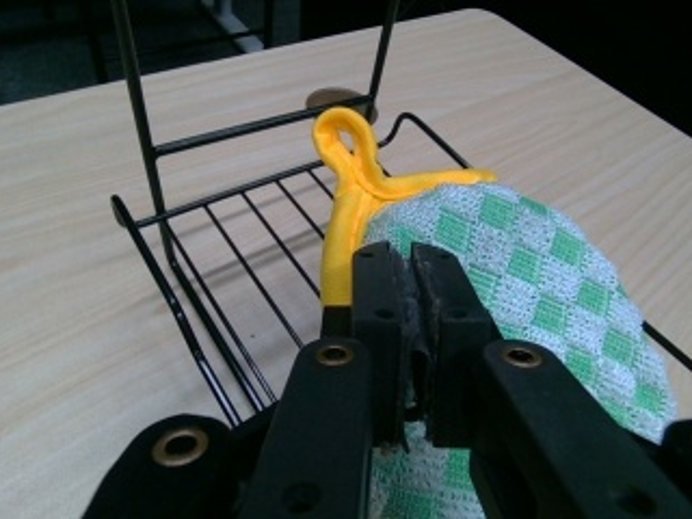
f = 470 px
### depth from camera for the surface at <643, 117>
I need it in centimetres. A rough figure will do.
38 centimetres

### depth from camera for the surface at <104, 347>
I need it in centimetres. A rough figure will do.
19 centimetres

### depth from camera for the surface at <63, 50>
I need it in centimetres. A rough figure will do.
131 centimetres

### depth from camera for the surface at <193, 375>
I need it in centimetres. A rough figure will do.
19 centimetres

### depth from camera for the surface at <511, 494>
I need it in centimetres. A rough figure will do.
7 centimetres

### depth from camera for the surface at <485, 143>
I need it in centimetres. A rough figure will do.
32 centimetres

